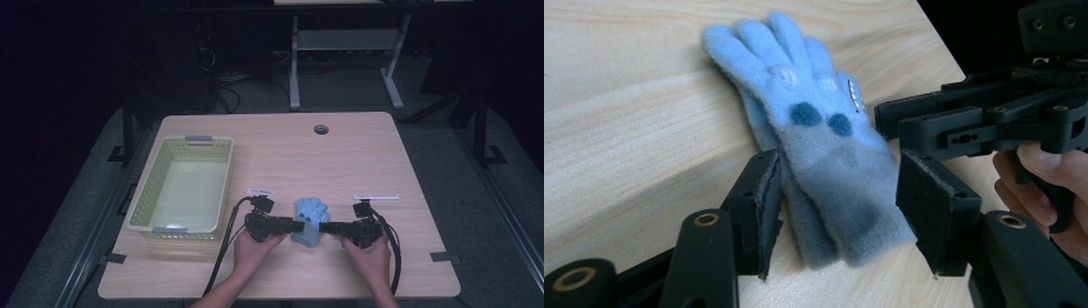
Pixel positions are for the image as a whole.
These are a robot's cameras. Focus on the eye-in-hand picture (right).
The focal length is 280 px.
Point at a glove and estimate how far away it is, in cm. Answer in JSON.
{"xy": [820, 135], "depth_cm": 12.5}
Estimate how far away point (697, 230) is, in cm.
6.1
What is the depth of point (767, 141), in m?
0.12
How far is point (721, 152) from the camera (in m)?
0.12
